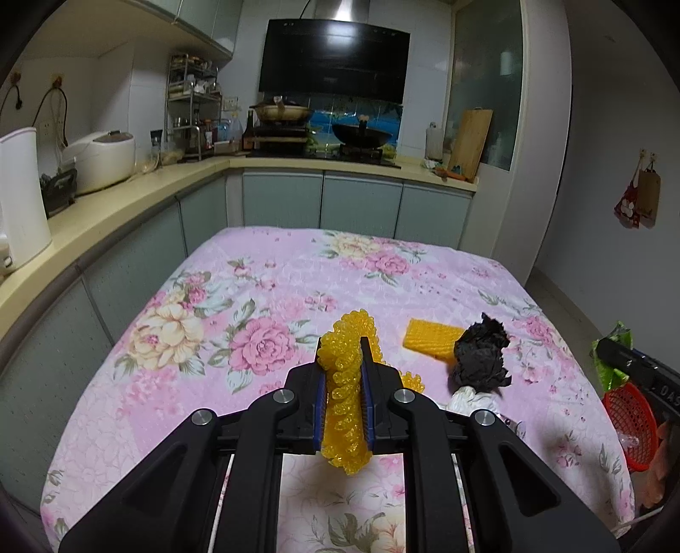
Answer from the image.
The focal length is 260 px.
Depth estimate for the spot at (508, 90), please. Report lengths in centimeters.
73.5 centimeters
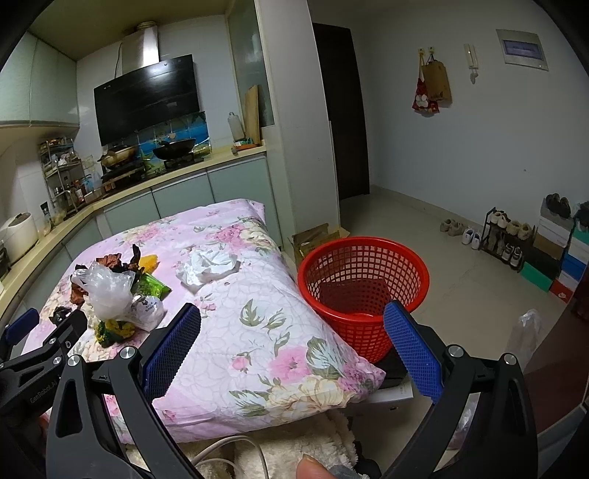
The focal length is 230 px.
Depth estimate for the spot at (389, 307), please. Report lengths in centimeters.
10.5 centimeters
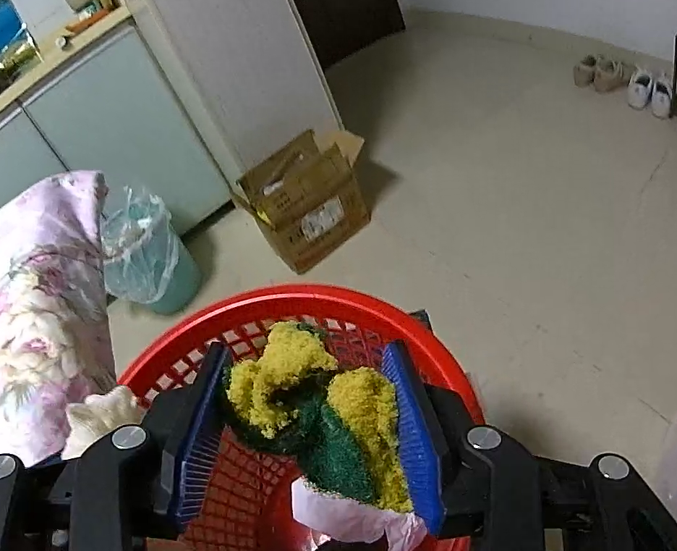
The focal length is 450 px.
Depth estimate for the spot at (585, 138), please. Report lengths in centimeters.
118.1 centimeters
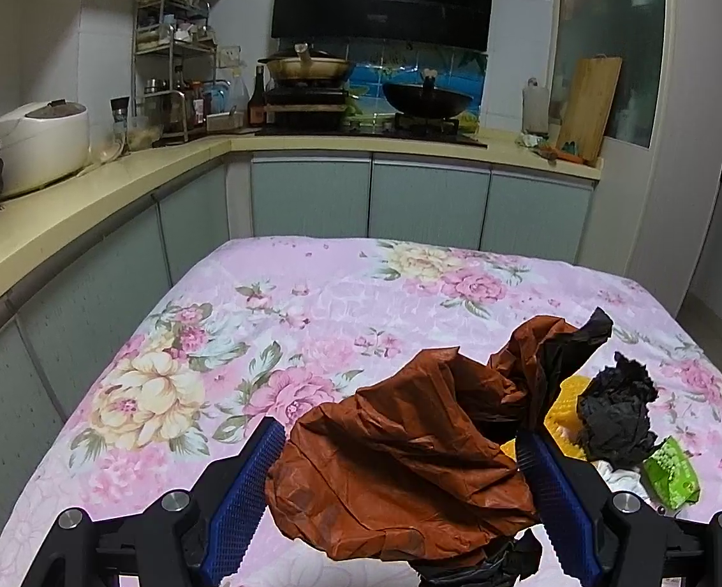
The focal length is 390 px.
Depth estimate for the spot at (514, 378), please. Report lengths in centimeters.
9.3 centimeters
